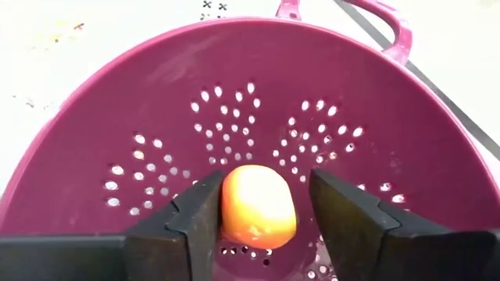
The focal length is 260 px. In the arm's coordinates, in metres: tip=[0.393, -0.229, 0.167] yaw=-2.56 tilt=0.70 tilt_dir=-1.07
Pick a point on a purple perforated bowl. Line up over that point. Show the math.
Purple perforated bowl: at (258, 118)
Spot straight below the gripper: (273, 182)
Gap right in the picture ≈ -0.005 m
Gap up in the picture ≈ 0.033 m
Picture right, in the arm's axes = (cos(yaw), sin(yaw)) = (cos(-2.56), sin(-2.56)) = (-0.836, -0.549)
Picture up, in the arm's axes = (-sin(yaw), cos(yaw)) = (0.549, -0.836)
Move = gap right × picture right + gap up × picture up = -0.005 × (-0.836, -0.549) + 0.033 × (0.549, -0.836) = (0.022, -0.025) m
New position = tip + move = (0.393, -0.229) + (0.022, -0.025) = (0.415, -0.254) m
Length of the move = √(0.022² + (-0.025)²) = 0.033 m
Lined up to begin with (within 0.02 m)? 0.033 ≥ 0.02, so no
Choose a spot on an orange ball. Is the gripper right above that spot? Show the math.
Orange ball: at (258, 207)
Spot straight below the gripper: (273, 182)
Gap right in the picture ≈ -0.008 m
Gap up in the picture ≈ -0.012 m
Picture right, in the arm's axes = (cos(yaw), sin(yaw)) = (cos(-2.56), sin(-2.56)) = (-0.836, -0.549)
Picture up, in the arm's axes = (-sin(yaw), cos(yaw)) = (0.549, -0.836)
Move = gap right × picture right + gap up × picture up = -0.008 × (-0.836, -0.549) + (-0.012) × (0.549, -0.836) = (0.000, 0.014) m
New position = tip + move = (0.393, -0.229) + (0.000, 0.014) = (0.393, -0.215) m
Length of the move = √(0.000² + 0.014²) = 0.014 m
Lined up (within 0.02 m)? 0.014 < 0.02, so yes
